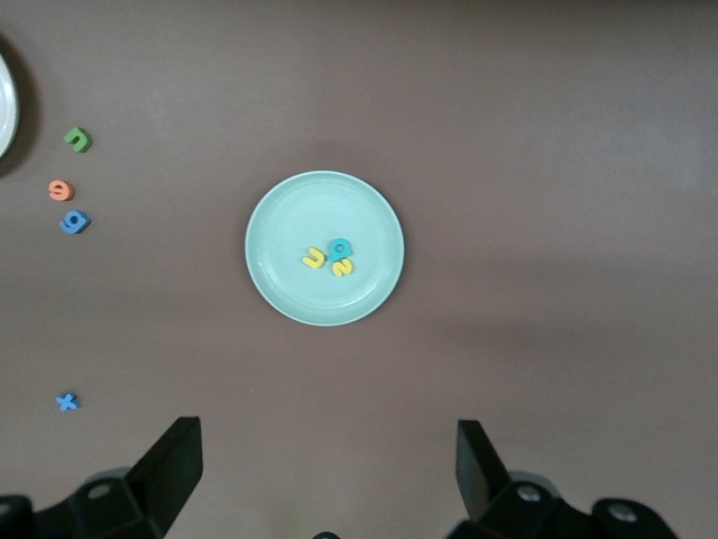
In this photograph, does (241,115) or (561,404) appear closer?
(241,115)

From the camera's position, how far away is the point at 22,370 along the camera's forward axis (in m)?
0.622

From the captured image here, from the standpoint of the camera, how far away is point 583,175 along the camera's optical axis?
1.776ft

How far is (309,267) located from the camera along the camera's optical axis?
1.868 feet

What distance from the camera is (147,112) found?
53.5 centimetres

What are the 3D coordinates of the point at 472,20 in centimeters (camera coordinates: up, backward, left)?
(29.3, -50.3, -13.0)

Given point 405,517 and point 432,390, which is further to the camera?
point 405,517

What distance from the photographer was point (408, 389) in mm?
614

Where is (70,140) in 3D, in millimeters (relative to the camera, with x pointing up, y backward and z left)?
(163, -537, 365)

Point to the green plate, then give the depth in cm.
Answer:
(281, 241), 56.2 cm

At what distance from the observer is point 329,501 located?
2.169 feet

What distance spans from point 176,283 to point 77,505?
0.523m

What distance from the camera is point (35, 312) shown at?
1.972 feet

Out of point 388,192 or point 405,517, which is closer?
point 388,192

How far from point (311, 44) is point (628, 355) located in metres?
0.583

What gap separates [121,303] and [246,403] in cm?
22.2

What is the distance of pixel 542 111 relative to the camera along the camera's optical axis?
52.4 cm

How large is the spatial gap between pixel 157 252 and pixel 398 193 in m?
0.328
